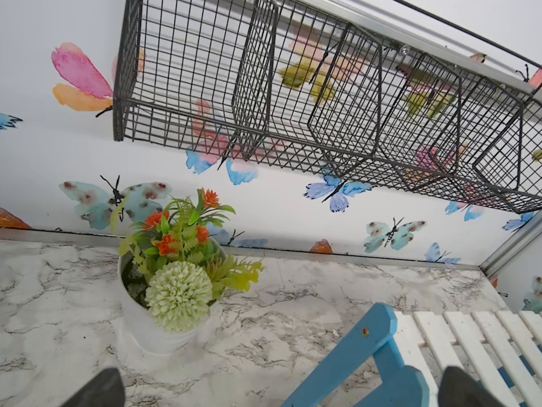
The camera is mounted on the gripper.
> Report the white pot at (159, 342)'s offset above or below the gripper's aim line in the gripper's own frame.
Down 22.8 cm.
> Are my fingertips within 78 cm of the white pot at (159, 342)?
Yes.
